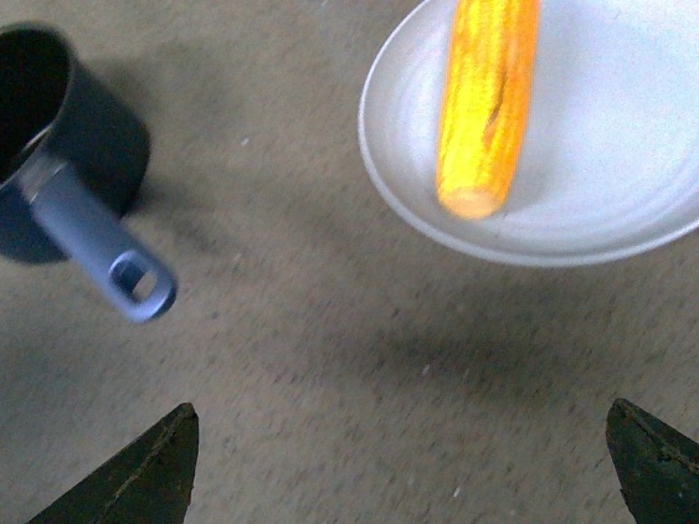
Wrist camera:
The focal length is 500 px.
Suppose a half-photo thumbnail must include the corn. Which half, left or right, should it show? right
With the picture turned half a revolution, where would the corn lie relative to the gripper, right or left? left
